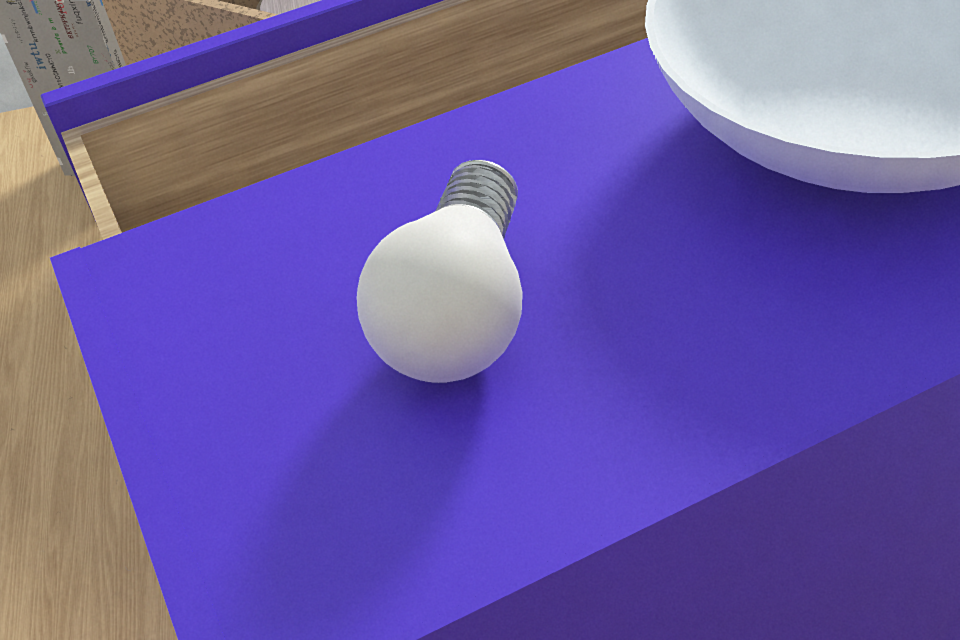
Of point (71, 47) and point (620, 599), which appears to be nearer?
point (620, 599)

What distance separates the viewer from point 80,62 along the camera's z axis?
3.098ft

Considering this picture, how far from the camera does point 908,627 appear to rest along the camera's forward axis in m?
0.497

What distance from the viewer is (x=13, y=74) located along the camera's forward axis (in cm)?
149.1

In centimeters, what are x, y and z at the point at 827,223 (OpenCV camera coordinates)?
(12.7, -3.5, 42.4)

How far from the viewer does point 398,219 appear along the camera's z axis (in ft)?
1.476

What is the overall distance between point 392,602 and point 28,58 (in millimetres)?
768

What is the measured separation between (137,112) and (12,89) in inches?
41.20

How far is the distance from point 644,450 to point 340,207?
0.167 metres

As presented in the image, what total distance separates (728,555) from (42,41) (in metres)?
0.768

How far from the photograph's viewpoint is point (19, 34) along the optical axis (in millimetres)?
936

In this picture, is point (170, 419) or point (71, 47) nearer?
point (170, 419)

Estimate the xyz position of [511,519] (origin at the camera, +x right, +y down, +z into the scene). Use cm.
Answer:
(0.9, 6.0, 34.9)

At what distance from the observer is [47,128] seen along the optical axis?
1006 millimetres

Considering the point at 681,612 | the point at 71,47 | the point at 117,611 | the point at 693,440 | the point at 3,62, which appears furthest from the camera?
the point at 3,62

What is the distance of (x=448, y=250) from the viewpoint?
356 mm

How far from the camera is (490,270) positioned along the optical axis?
35.9cm
